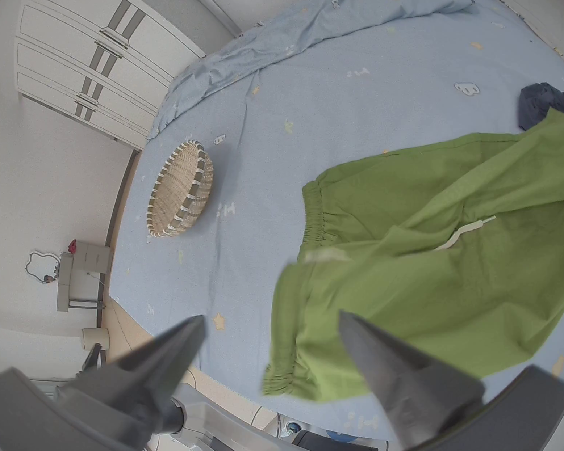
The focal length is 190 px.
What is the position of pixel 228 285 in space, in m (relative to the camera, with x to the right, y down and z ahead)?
(-0.105, 0.119, 0.354)

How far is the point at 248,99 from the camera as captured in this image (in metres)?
0.491

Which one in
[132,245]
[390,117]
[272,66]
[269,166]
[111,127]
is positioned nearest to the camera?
[390,117]

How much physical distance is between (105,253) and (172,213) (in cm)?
287.1

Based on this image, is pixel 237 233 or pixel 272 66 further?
pixel 272 66

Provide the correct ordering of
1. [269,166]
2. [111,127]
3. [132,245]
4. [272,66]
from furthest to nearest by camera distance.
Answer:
[111,127]
[132,245]
[272,66]
[269,166]

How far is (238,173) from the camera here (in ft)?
1.372

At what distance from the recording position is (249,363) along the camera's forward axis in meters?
0.286

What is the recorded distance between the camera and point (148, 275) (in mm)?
527

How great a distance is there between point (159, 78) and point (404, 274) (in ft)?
5.561

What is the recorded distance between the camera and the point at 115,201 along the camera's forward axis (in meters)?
2.329

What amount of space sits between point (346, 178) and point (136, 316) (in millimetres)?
775

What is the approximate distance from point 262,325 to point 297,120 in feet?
1.344

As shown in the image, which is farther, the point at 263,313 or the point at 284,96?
the point at 284,96

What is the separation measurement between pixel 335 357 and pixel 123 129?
94.15 inches

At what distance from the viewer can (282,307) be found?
0.871 ft

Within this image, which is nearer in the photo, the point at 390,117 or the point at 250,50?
the point at 390,117

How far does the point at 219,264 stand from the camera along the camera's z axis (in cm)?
37.8

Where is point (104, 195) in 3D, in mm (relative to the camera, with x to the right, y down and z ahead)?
(-2746, -466, 2168)

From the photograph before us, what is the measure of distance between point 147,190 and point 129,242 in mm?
253

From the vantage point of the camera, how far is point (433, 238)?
194 millimetres

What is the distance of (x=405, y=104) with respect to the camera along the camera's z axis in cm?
26.7

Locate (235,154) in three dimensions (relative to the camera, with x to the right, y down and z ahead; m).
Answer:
(-0.114, -0.179, 0.443)
